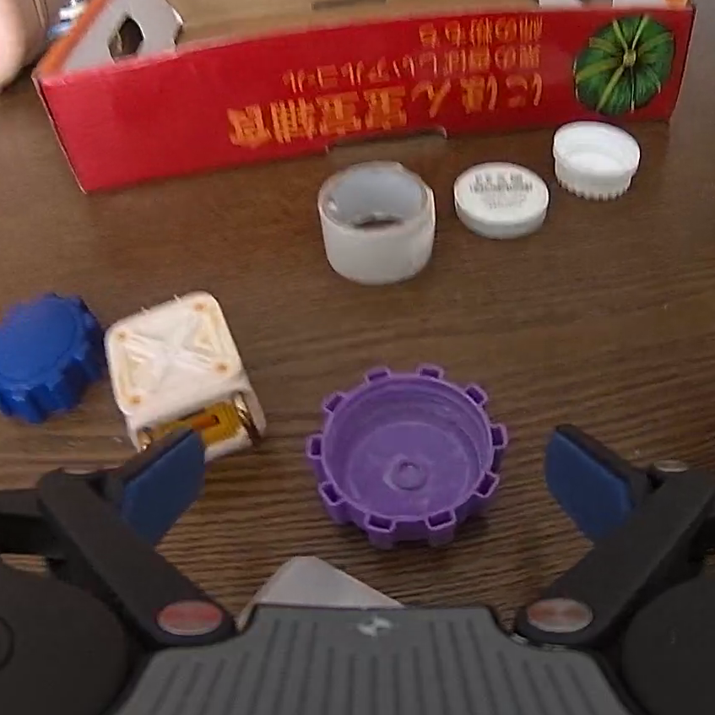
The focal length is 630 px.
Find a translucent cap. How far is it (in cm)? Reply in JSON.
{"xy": [377, 234], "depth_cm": 22.9}
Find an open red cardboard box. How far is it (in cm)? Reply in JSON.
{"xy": [365, 97], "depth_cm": 28.9}
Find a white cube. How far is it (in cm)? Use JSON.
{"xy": [179, 371], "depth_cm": 17.9}
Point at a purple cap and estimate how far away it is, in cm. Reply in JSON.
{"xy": [407, 468], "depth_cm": 17.1}
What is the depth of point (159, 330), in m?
0.19
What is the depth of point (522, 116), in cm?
30.7
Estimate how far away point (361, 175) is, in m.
0.25
